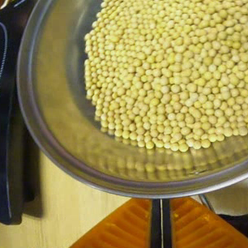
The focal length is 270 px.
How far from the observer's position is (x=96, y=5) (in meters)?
0.237

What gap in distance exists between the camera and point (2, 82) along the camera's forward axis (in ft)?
0.930

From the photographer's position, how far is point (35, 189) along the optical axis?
0.279m

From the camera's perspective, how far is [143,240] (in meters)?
0.099
